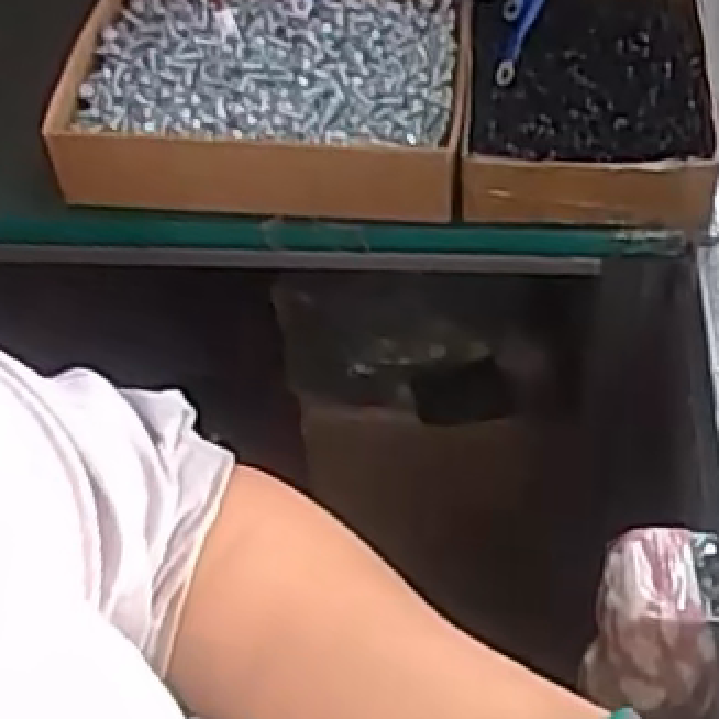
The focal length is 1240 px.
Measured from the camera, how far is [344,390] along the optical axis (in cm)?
100.3

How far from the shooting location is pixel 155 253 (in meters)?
0.700

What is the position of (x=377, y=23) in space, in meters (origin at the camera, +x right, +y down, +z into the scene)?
(0.009, -0.189, 0.681)

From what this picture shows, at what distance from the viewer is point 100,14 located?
69.5 cm

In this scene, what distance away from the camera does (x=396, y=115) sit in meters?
0.643

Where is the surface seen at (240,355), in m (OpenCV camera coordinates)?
(-0.093, -0.005, 1.003)

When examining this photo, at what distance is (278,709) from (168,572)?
0.059 meters

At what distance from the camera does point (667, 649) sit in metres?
0.530

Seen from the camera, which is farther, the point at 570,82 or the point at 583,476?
the point at 583,476

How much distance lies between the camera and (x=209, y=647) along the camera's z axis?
0.436 metres

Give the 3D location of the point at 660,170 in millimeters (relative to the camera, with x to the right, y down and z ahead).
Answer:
(149, -93, 594)

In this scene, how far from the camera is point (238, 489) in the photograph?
474 millimetres

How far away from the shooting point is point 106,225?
2.185 feet

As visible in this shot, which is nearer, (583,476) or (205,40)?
(205,40)

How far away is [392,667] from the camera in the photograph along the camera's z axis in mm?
405

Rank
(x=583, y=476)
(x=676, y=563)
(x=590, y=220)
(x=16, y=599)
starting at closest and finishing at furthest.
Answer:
(x=16, y=599) → (x=676, y=563) → (x=590, y=220) → (x=583, y=476)

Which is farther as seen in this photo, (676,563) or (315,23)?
(315,23)

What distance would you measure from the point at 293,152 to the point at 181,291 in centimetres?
38.0

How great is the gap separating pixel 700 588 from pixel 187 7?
419mm

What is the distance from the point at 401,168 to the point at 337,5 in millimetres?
131

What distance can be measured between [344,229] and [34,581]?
0.344 meters

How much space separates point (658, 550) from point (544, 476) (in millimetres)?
484

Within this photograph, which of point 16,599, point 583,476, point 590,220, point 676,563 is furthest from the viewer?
point 583,476
